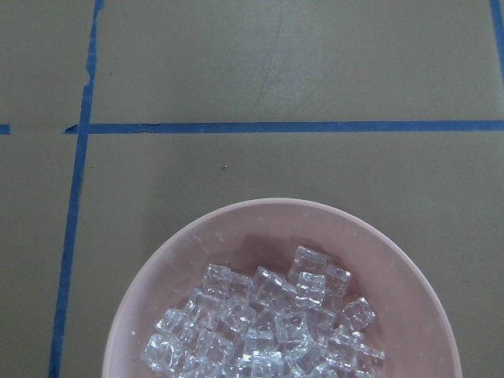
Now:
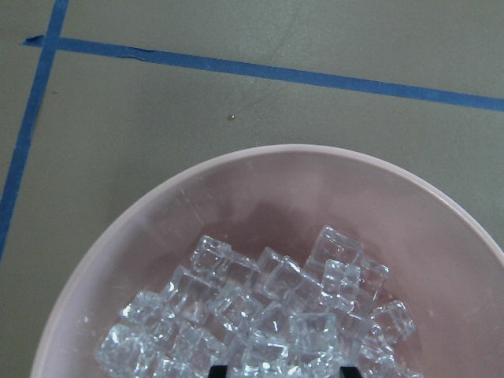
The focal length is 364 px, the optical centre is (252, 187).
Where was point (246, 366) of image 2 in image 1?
[244, 355]
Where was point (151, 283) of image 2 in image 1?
[175, 301]
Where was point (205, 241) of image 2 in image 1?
[210, 268]
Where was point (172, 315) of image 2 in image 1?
[192, 324]
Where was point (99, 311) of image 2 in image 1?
[141, 326]
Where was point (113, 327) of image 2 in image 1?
[152, 336]
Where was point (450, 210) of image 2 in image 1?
[370, 231]
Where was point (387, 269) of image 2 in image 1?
[348, 274]
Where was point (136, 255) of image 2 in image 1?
[161, 285]
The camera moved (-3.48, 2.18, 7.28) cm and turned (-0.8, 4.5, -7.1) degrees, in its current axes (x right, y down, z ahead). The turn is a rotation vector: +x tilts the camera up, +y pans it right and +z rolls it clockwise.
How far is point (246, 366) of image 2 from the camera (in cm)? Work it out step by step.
In image 1: (244, 355)
Lens distortion: small
With the camera's turn undone = (244, 355) rotated by (0.8, -4.5, 7.1) degrees = (195, 346)
Shift in x = 195 - 246 = -51 px
Pixels from centre = 195 - 252 = -57 px
Depth = (focal length * move right - pixels from centre * move ahead) / shift = (364 * (-3.48) - (-57) * 7.28) / (-51) = (-1266.72 - (-414.96)) / (-51) = -851.76 / (-51) = 16.7 cm
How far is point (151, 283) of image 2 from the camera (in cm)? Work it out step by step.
In image 1: (175, 301)
Lens distortion: small
With the camera's turn undone = (175, 301) rotated by (0.8, -4.5, 7.1) degrees = (131, 286)
Shift in x = 131 - 151 = -20 px
Pixels from centre = 131 - 252 = -121 px
Depth = (focal length * move right - pixels from centre * move ahead) / shift = (364 * (-3.48) - (-121) * 7.28) / (-20) = (-1266.72 - (-880.88)) / (-20) = -385.84 / (-20) = 19.3 cm
